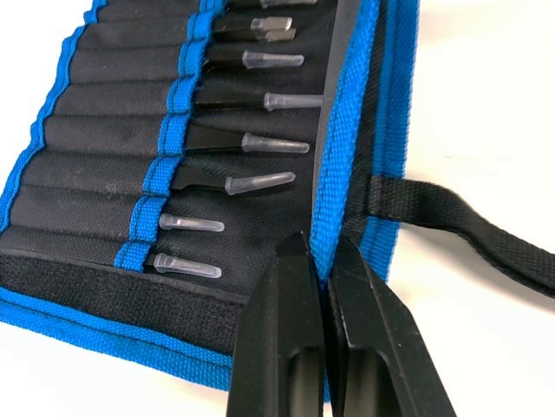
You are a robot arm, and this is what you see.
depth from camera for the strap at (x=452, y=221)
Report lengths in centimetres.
Approximately 10.2 cm.

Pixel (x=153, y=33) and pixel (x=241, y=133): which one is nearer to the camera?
Pixel (x=241, y=133).

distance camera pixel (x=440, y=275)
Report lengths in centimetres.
Approximately 11.7 cm.

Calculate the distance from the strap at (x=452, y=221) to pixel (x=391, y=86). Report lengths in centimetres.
Approximately 5.5 cm.

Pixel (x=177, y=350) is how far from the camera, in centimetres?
Approximately 10.2 cm.

